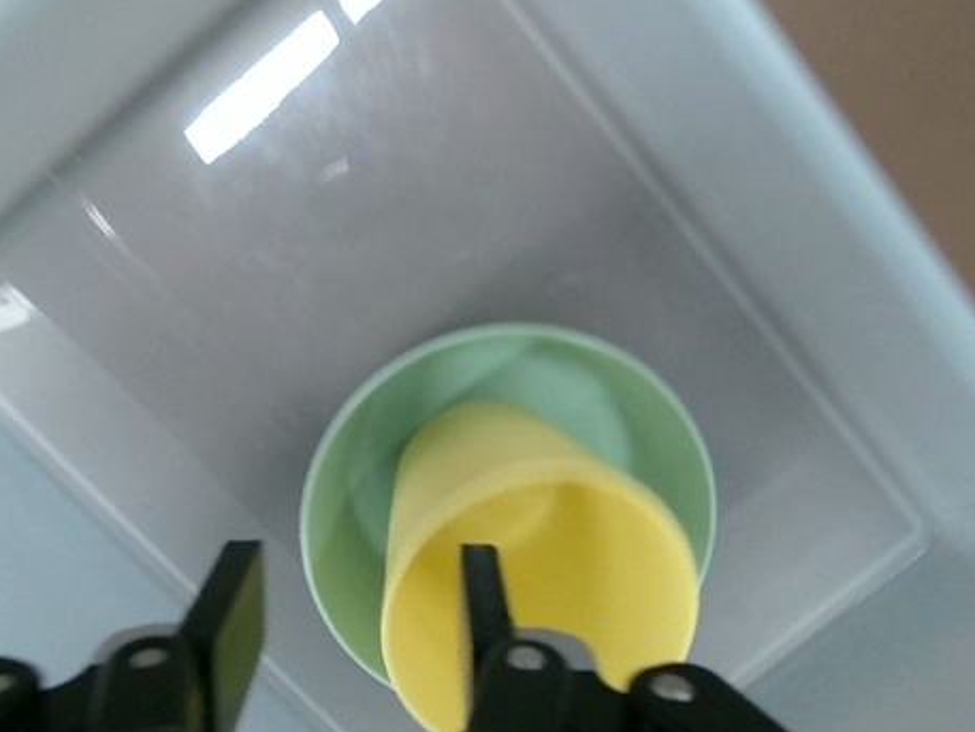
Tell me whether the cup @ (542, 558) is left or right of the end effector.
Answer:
right
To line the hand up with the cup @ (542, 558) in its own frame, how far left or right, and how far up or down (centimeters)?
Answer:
5.3 right / 4.0 down
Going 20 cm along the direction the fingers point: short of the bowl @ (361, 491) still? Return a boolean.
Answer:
false
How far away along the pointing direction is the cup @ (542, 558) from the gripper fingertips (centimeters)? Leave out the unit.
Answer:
10.4
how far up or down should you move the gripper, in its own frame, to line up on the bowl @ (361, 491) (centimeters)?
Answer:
2.2 down
